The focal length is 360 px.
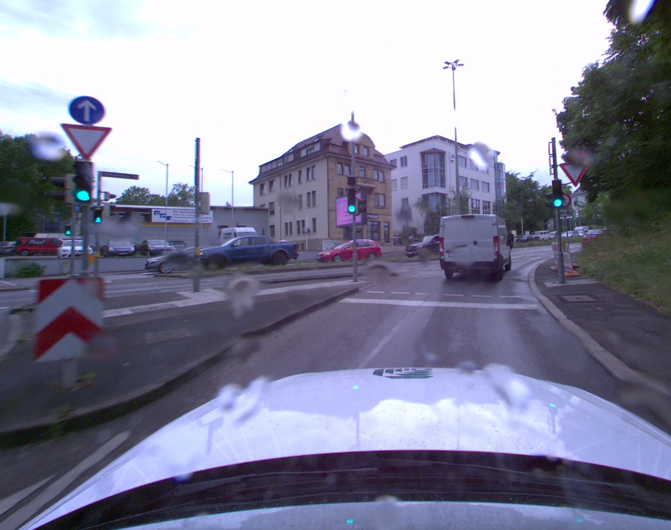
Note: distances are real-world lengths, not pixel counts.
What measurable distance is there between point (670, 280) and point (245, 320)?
25.4ft

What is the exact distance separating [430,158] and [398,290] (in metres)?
49.7

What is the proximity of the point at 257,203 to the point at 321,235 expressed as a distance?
18.0 meters

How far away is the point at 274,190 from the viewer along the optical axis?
172ft

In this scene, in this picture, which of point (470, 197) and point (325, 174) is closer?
point (325, 174)

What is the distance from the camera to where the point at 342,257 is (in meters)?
22.0

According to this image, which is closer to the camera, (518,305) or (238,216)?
(518,305)

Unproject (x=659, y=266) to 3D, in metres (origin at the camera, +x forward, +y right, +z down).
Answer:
(7.12, 7.34, 0.08)

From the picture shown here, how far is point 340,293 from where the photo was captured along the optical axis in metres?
8.87

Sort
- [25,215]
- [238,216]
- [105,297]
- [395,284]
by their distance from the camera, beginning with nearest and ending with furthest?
[105,297], [395,284], [238,216], [25,215]

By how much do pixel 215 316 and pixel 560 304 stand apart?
6532 millimetres

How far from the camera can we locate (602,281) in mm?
8557

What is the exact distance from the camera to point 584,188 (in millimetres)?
20037

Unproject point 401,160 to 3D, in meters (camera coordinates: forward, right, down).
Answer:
(57.71, 10.94, -17.17)

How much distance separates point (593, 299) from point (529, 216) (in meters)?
65.5

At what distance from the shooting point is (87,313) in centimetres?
404

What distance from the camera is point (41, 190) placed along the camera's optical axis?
57378 millimetres

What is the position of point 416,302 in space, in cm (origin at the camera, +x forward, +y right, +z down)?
(794, 184, 82)

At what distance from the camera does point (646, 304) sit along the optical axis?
6.00 metres

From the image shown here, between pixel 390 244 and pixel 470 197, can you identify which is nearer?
pixel 390 244

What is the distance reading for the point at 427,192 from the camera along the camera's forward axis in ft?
175

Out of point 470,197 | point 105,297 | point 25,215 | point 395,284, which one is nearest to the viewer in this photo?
point 105,297

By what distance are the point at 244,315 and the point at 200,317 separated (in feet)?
2.69
